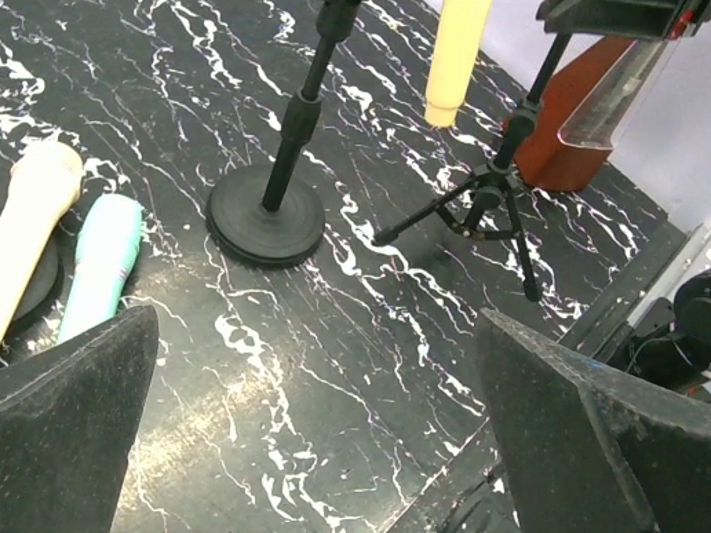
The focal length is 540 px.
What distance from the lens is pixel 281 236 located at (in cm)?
47.3

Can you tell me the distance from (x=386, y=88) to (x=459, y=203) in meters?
0.182

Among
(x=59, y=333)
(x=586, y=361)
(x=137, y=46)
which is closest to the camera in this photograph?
(x=586, y=361)

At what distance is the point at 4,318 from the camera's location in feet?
1.102

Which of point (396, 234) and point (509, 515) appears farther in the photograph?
point (396, 234)

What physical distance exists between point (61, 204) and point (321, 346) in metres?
0.229

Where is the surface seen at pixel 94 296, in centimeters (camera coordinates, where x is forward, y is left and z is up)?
(36.8, 18.3, -2.1)

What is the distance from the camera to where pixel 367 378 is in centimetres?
44.7

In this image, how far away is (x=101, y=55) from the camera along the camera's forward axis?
1.761ft

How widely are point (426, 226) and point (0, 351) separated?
1.284 ft

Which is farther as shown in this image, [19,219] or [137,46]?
[137,46]

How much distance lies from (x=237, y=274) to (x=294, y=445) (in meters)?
0.149

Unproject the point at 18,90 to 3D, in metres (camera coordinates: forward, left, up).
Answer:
(0.479, 0.315, 0.165)

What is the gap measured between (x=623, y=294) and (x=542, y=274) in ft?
0.350

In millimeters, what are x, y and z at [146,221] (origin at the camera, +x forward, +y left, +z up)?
(453, 180, 39)

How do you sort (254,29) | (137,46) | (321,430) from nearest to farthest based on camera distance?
(321,430) → (137,46) → (254,29)

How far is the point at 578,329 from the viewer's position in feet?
1.831

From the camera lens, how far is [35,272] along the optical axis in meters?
0.378

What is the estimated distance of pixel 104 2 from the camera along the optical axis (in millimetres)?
581

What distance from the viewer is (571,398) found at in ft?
0.318

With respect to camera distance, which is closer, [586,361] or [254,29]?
[586,361]

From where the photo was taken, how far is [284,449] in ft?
1.292

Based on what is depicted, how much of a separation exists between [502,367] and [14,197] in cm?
37.3
